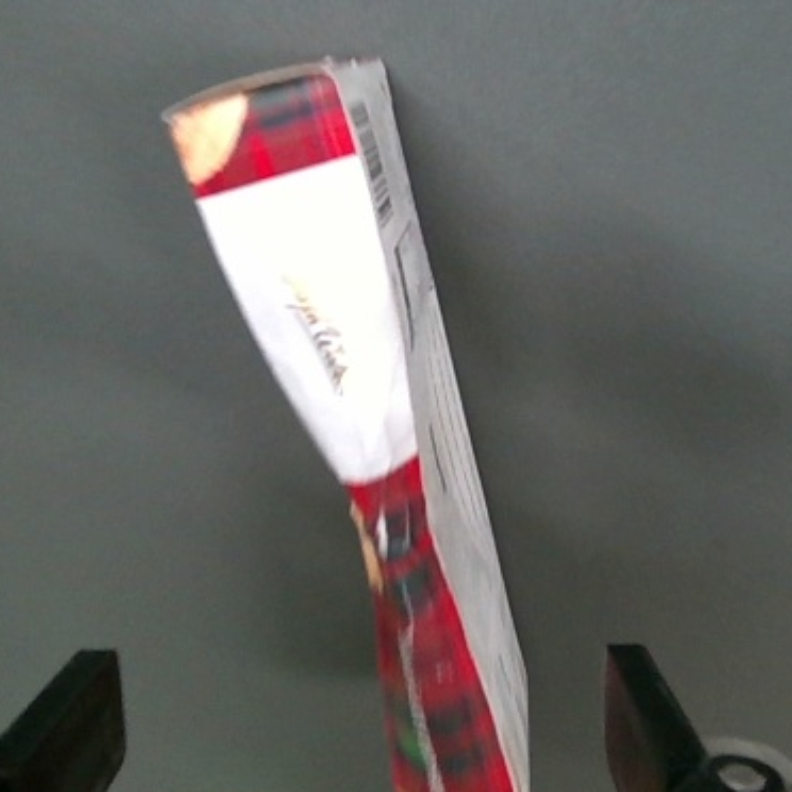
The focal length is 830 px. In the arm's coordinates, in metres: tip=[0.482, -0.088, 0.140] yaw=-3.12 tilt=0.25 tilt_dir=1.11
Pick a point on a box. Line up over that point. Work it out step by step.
Box: at (367, 420)
Going straight down, the gripper lands at: (388, 525)
Gap right in the picture ≈ -0.004 m
Gap up in the picture ≈ 0.028 m
Picture right, in the arm's axes = (cos(yaw), sin(yaw)) = (cos(-3.12), sin(-3.12)) = (-1.000, -0.022)
Picture up, in the arm's axes = (-sin(yaw), cos(yaw)) = (0.022, -1.000)
Move = gap right × picture right + gap up × picture up = -0.004 × (-1.000, -0.022) + 0.028 × (0.022, -1.000) = (0.005, -0.028) m
New position = tip + move = (0.482, -0.088) + (0.005, -0.028) = (0.487, -0.116) m
Length of the move = √(0.005² + (-0.028)²) = 0.028 m
Lined up already (within 0.02 m)? 0.028 ≥ 0.02, so no
